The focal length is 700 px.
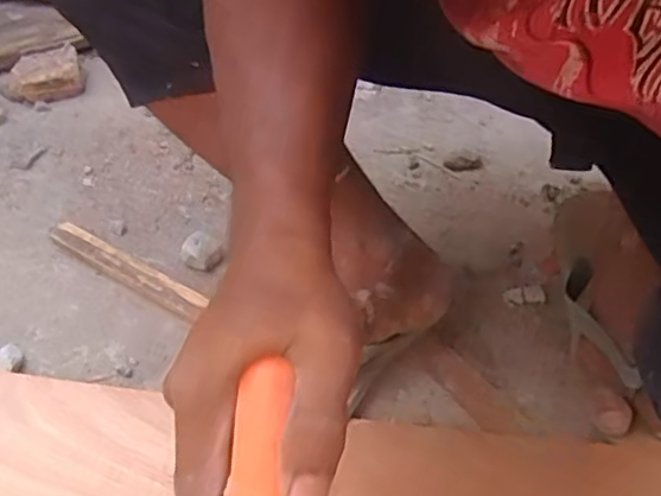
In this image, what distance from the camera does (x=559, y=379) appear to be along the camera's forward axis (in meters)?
0.70

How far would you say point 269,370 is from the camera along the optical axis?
29.0 centimetres

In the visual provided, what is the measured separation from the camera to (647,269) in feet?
1.98

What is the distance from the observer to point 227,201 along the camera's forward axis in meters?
0.88

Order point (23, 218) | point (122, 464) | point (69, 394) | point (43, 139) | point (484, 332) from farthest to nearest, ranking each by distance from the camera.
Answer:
point (43, 139) → point (23, 218) → point (484, 332) → point (69, 394) → point (122, 464)

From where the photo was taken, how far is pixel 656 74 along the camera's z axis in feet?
0.89

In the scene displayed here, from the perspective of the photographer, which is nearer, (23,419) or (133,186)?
(23,419)

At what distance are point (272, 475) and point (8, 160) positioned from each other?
31.31 inches

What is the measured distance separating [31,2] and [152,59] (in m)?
0.78

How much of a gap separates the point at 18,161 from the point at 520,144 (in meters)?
0.68

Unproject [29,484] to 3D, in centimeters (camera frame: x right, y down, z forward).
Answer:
(-25.3, 19.9, 56.2)

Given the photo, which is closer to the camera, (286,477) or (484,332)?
(286,477)

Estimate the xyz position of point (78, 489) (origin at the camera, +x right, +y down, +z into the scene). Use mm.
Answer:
(-209, 200, 559)

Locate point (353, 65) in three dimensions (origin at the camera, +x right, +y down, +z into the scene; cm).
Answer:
(1.2, -10.3, 40.2)

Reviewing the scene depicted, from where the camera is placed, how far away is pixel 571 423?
2.162 ft

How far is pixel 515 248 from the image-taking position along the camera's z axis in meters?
0.81

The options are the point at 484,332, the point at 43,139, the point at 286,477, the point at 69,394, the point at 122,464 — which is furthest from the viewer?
the point at 43,139

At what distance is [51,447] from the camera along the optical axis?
1.954 feet

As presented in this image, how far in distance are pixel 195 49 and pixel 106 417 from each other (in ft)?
1.12

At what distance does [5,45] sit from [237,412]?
1.00 metres

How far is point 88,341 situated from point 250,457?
486mm

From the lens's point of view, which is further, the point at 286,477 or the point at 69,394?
the point at 69,394

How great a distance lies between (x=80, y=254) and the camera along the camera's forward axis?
0.78 metres
